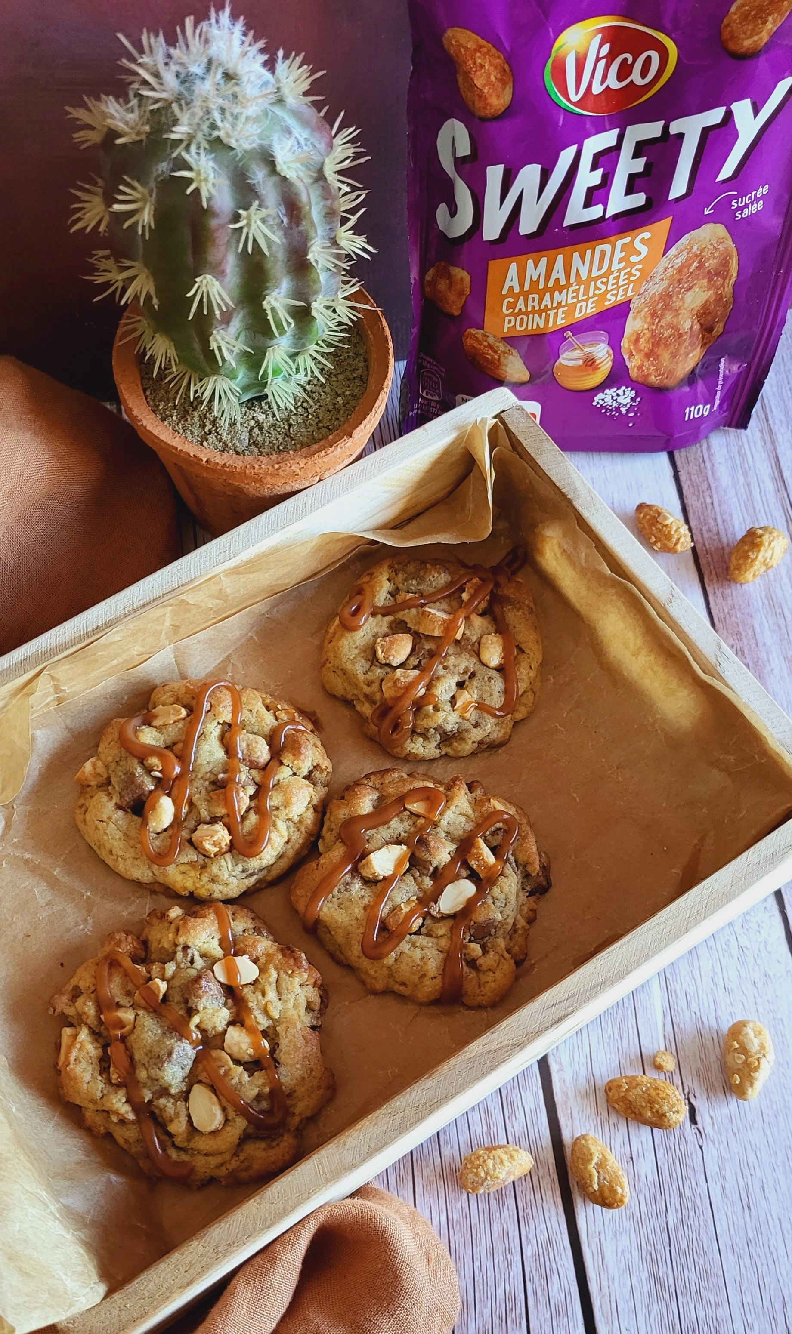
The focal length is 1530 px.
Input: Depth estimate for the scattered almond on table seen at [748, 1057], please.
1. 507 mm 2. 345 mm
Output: 1
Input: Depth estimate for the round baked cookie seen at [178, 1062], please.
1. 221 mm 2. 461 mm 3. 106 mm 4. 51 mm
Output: 2
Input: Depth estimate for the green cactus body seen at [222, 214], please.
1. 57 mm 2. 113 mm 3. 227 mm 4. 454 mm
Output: 4
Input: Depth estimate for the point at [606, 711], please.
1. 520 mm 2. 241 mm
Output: 1
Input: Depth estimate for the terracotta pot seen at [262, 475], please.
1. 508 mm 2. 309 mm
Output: 1
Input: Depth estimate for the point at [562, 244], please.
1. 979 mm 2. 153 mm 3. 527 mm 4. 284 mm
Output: 3
